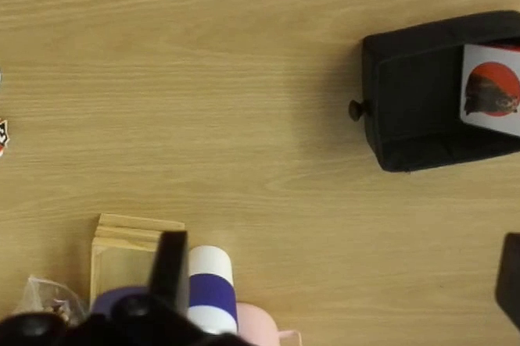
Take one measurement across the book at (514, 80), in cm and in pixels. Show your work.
Actual size: about 9.5 cm
Edge pixels: (510, 134), (517, 46)
Size in pixels = sqrt((517 - 510)^2 + (134 - 46)^2) = 88 px
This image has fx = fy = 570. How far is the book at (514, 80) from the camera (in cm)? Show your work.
Distance = focal length * actual size / size in pixels = 570 * 9.5 / 88 = 61.5 cm
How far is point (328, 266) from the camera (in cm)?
82.1
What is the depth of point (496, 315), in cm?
87.9
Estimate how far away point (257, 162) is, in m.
0.719
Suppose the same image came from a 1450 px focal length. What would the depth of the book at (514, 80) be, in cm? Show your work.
Distance = focal length * actual size / size in pixels = 1450 * 9.5 / 88 = 156.5 cm
